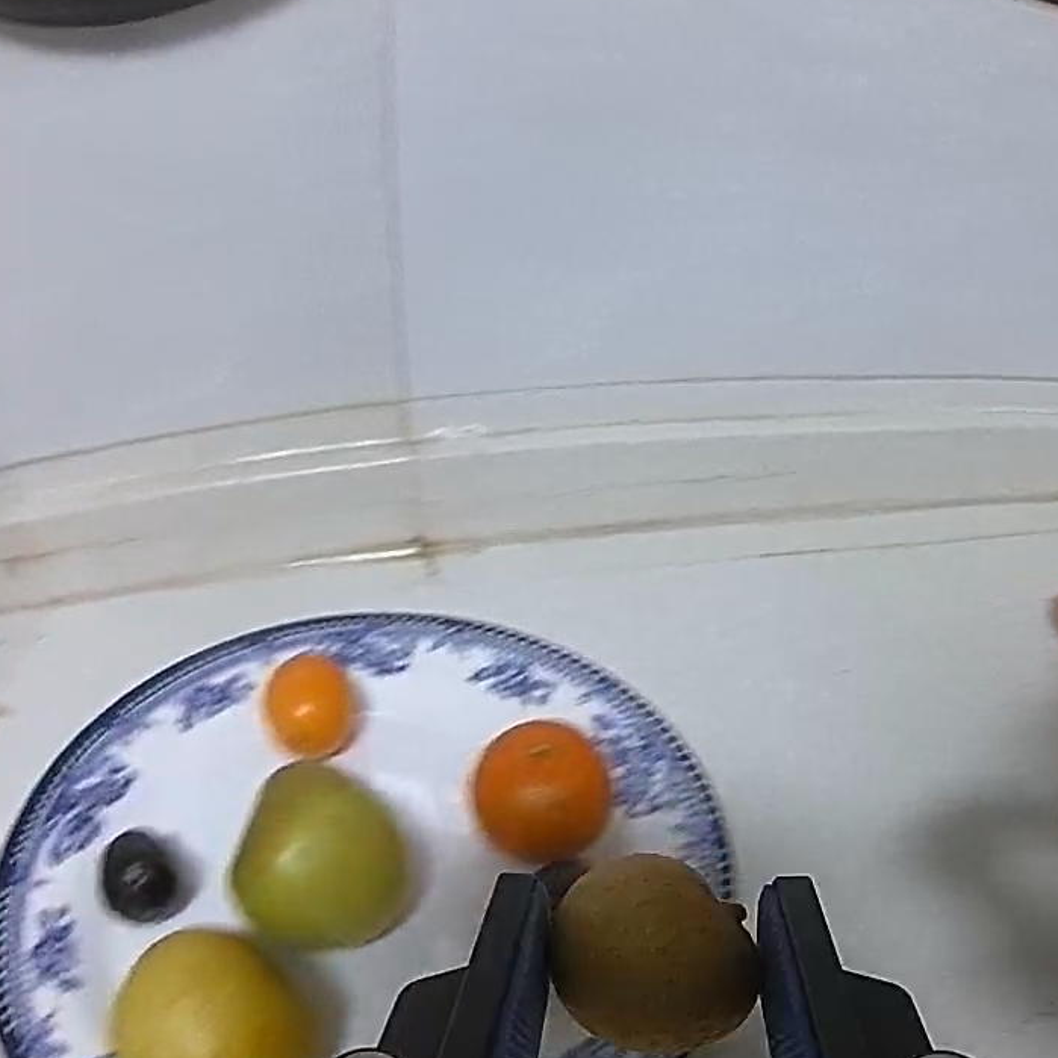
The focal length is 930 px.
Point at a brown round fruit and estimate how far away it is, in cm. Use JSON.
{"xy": [650, 952], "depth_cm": 11.4}
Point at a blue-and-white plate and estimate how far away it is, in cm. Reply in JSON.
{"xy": [179, 756], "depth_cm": 27.5}
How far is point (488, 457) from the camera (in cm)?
36.4
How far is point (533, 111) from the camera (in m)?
0.289
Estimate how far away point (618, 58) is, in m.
0.282
